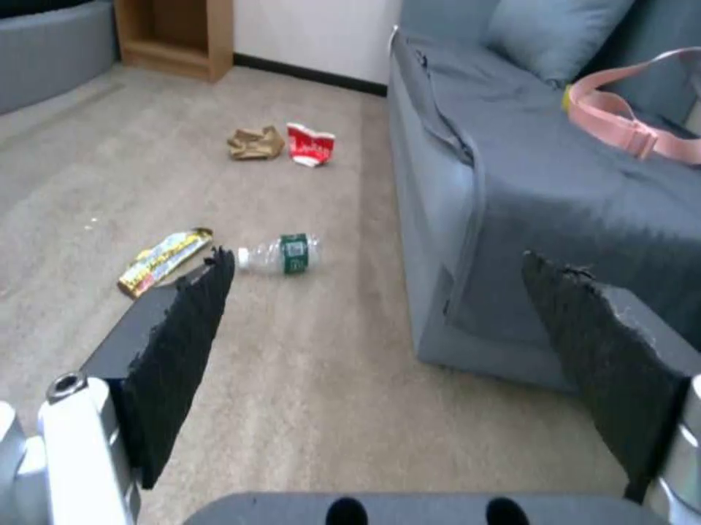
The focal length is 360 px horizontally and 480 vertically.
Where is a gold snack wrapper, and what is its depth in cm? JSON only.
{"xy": [157, 261], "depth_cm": 73.0}
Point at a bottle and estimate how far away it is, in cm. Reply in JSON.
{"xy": [293, 254], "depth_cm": 78.0}
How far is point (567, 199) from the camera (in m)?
0.491
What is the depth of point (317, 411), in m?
0.589
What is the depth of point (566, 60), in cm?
106.6
